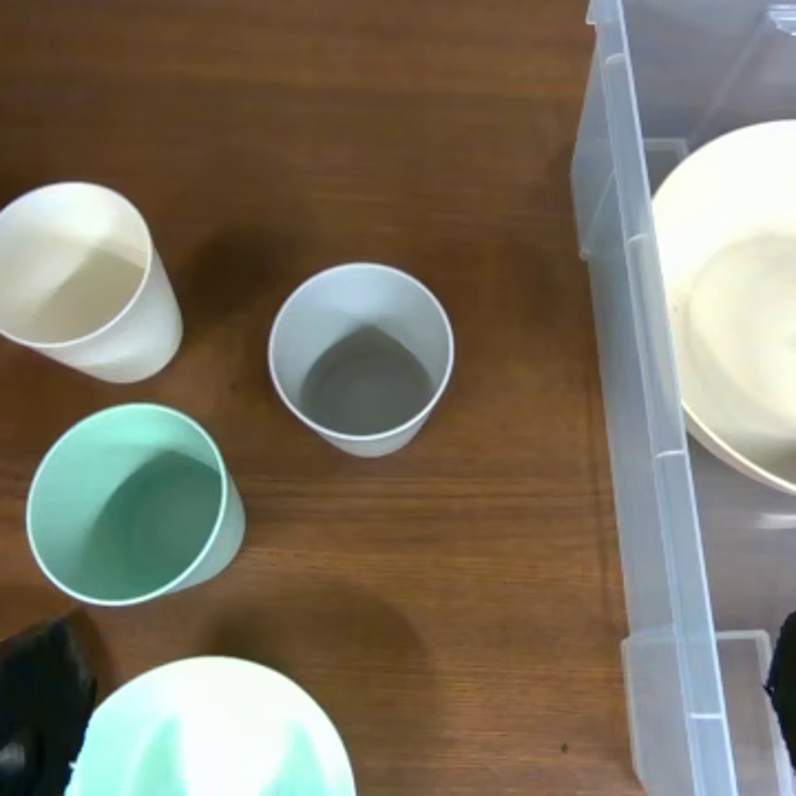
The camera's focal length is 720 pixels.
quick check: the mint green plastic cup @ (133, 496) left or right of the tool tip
Left.
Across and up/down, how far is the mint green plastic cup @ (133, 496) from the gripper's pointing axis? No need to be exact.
6in left, 5in down.
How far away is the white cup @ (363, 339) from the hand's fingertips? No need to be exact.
Approx. 11in.
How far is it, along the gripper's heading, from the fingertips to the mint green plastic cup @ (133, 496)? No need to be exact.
Approx. 9in.
